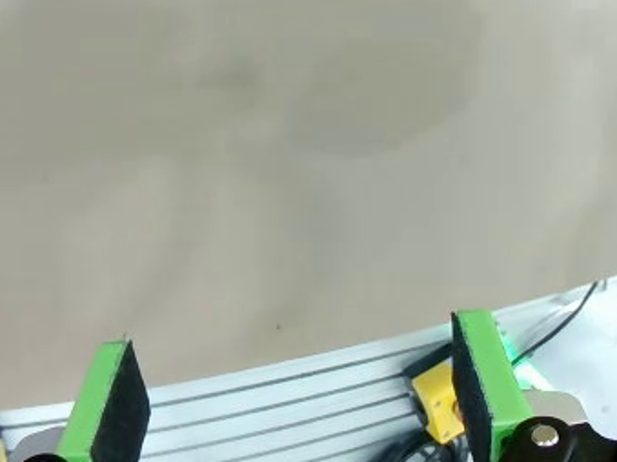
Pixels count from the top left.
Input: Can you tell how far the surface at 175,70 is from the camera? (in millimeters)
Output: 345 millimeters
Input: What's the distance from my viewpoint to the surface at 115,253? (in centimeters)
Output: 37.3 centimeters
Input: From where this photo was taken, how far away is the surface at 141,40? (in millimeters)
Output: 332 millimeters
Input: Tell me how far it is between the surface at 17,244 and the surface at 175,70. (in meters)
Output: 0.133 meters
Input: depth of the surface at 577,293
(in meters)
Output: 0.745 meters
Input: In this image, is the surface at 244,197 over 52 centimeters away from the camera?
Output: No
